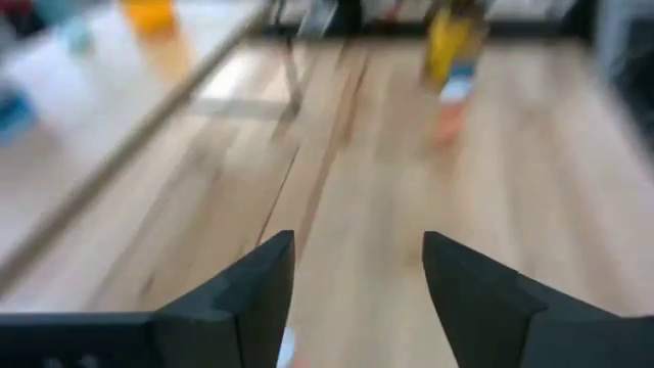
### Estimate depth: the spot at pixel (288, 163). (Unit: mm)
about 371 mm

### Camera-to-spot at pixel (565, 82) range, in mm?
about 433 mm

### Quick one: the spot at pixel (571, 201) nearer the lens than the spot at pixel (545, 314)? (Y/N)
N

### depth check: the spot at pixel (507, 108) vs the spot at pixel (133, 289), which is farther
the spot at pixel (507, 108)

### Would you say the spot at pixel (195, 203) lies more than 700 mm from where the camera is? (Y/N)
N

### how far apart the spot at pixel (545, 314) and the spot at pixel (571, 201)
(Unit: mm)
about 305 mm

